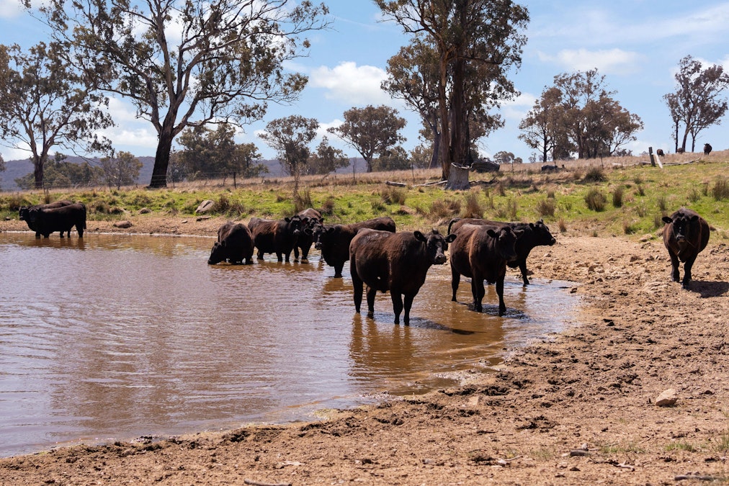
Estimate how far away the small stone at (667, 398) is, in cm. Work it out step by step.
Opposite edges: (654, 399), (677, 399)
Actual size ≈ 22.1 cm
Size in pixels = 677 - 654 = 23 px
Focal length ≈ 690 px
Distance = focal length * actual size / size in pixels = 690 * 22.1 / 23 = 663.0 cm
